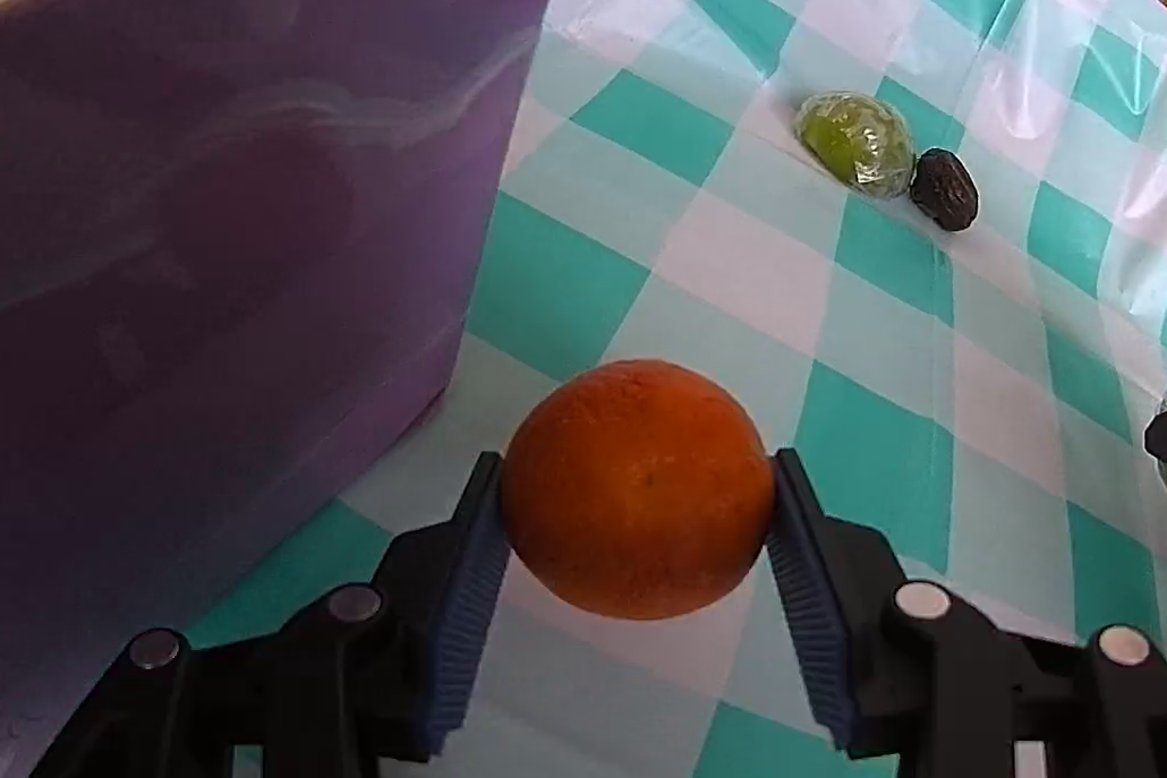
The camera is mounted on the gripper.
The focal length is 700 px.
Would pushing the orange at 635,481 to the left, as seen from the camera, move it toward the plastic-wrapped green fruit at 861,138? no
From the camera's viewpoint, should the plastic-wrapped green fruit at 861,138 be moved left or right to close the sideways gap to the orange at 635,481? left
After the wrist spins the camera 180 degrees about its viewing axis, where does the dark round fruit at 943,189 appear, left or right? left
If a fog effect that thickens with distance were added to this image, which of the orange at 635,481 or the plastic-wrapped green fruit at 861,138 would look more washed out? the plastic-wrapped green fruit
Scanning the photo bottom row first and moving up, which gets encountered later, the orange at 635,481 or the plastic-wrapped green fruit at 861,138? the plastic-wrapped green fruit
